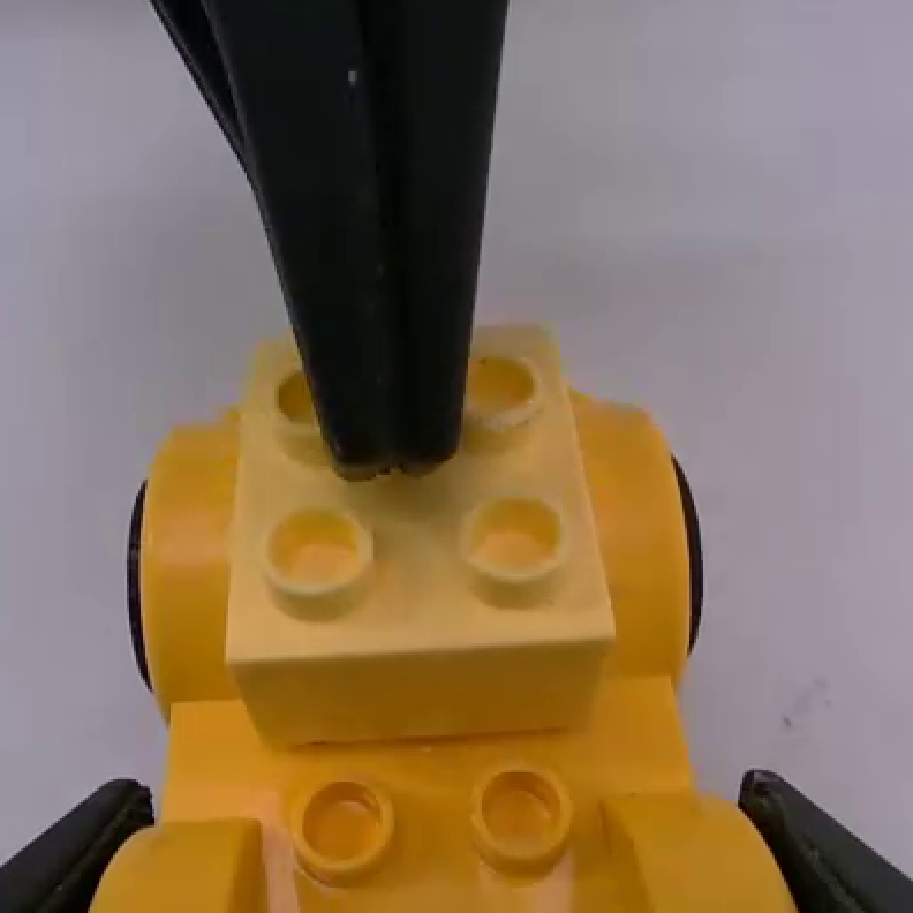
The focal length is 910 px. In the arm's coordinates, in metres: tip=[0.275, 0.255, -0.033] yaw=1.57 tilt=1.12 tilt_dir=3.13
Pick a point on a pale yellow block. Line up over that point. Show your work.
Pale yellow block: at (420, 600)
Where the gripper would land: (440, 828)
Gap right in the picture ≈ -0.002 m
Gap up in the picture ≈ 0.007 m
Picture right, in the arm's axes = (cos(yaw), sin(yaw)) = (cos(1.57), sin(1.57)) = (0.001, 1.000)
Picture up, in the arm's axes = (-sin(yaw), cos(yaw)) = (-1.000, 0.001)
Move = gap right · picture right + gap up · picture up = -0.002 · (0.001, 1.000) + 0.007 · (-1.000, 0.001) = (-0.007, -0.002) m
Goal = tip + move = (0.275, 0.255) + (-0.007, -0.002) = (0.268, 0.253) m
Length of the move = √((-0.007)² + (-0.002)²) = 0.007 m
Already lined up (within 0.02 m)? 0.007 < 0.02, so yes
